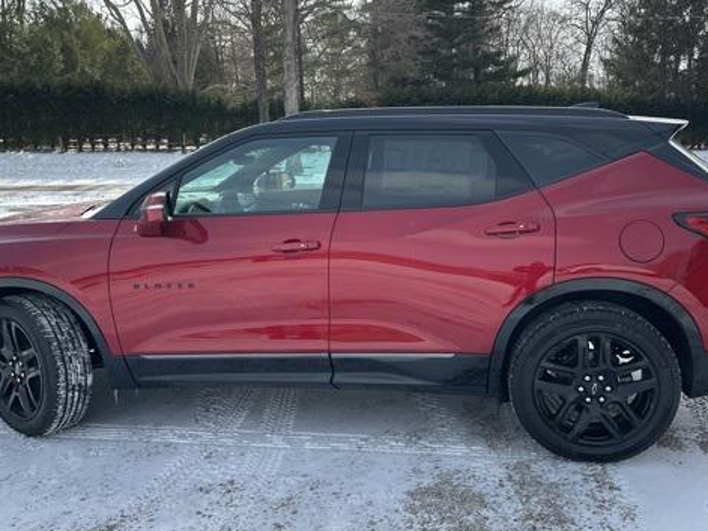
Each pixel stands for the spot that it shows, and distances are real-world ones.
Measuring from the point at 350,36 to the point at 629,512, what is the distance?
102 ft

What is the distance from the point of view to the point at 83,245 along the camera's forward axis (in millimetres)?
3319

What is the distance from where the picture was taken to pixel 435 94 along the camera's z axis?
3117 cm

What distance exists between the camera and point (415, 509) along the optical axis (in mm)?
2777

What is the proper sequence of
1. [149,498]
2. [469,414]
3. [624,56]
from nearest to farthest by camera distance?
[149,498] < [469,414] < [624,56]

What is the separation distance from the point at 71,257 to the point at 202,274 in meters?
0.71

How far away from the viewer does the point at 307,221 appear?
10.3 ft

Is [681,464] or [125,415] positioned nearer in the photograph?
[681,464]

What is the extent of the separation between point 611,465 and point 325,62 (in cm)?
3337

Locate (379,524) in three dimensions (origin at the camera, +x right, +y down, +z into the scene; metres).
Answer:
(0.11, 1.09, 2.68)

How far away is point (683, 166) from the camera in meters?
3.00

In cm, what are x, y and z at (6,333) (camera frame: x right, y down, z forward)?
(-185, 36, 347)

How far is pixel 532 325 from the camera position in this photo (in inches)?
120

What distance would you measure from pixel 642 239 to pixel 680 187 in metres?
0.32

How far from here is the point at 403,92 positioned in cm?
3146

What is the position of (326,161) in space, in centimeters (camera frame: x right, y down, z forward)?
(-14, -52, 325)

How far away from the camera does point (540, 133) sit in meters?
3.12

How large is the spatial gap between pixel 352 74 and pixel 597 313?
109ft

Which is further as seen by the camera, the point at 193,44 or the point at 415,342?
the point at 193,44

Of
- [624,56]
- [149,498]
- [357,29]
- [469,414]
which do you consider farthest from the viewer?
[624,56]

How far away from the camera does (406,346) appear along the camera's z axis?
314cm

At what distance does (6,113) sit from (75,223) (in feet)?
85.5

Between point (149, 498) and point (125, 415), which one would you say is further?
point (125, 415)
